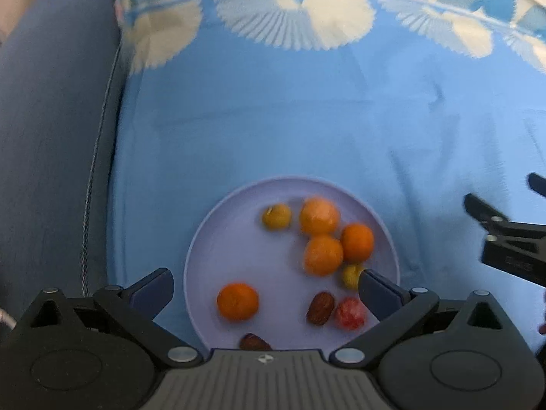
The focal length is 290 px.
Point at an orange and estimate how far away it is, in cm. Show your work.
Pixel: (324, 256)
Edge pixels: (323, 235), (323, 276)
Size in pixels = 276 - 235 = 41 px
True size ≈ 3.7 cm
Depth = focal length * true size / size in pixels = 290 * 3.7 / 41 = 26.2 cm
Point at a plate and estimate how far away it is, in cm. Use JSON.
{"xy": [232, 248], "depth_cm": 26.9}
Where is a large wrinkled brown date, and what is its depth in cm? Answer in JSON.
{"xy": [321, 307], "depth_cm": 23.9}
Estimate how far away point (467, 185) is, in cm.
29.2
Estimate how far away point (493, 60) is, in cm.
37.0
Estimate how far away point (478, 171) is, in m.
0.30
